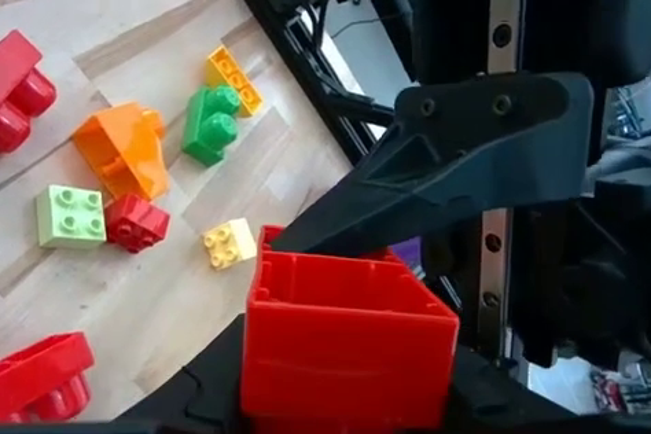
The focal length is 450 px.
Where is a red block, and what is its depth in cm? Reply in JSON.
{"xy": [2, 95], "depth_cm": 23.1}
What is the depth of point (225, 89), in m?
0.38
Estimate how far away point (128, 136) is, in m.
0.29
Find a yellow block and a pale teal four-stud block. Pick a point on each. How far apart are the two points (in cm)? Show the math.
Yellow block: pixel (224, 73), depth ≈ 41.1 cm
Pale teal four-stud block: pixel (69, 205), depth ≈ 25.3 cm
Offset across the image ≈ 15.5 cm
Depth offset = 41.1 - 25.3 = 15.8 cm
Total distance = √(offset across the image² + depth offset²) = √(15.5² + 15.8²) = 22.1 cm
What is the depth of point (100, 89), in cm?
32.0
